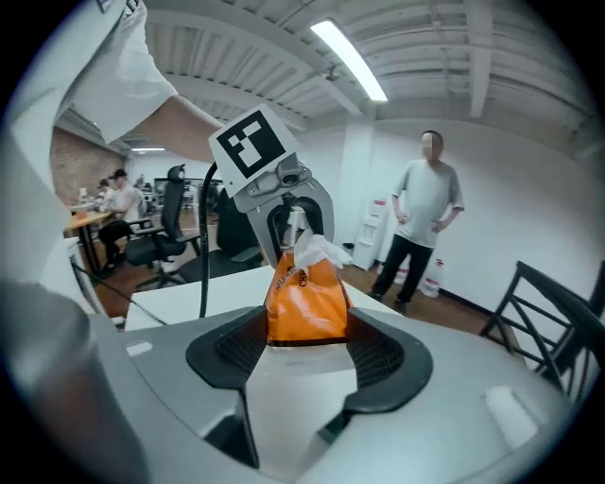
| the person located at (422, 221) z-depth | 41.9 inches. |
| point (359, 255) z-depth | 91.3 inches. |
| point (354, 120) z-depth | 89.4 inches. |
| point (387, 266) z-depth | 53.8 inches. |
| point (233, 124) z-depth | 4.3 inches. |
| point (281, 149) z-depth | 5.0 inches. |
